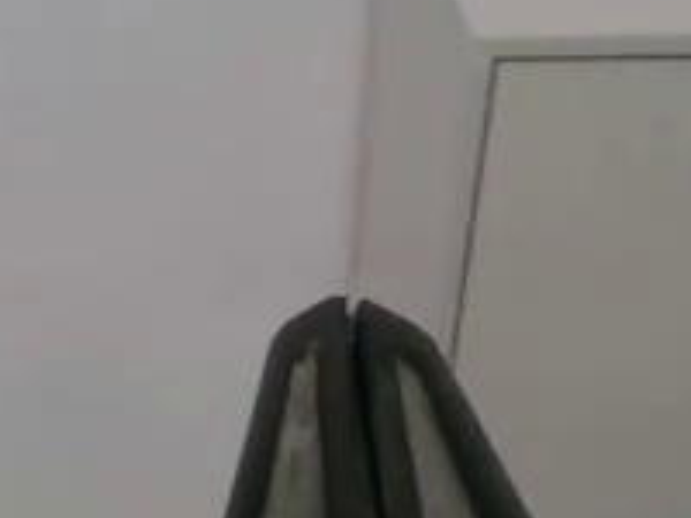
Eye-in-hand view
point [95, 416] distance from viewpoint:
101.8 cm
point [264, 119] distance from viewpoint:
86.9 cm
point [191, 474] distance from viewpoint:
107.5 cm
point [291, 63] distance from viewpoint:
84.9 cm
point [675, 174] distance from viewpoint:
57.4 cm
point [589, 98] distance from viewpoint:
54.2 cm
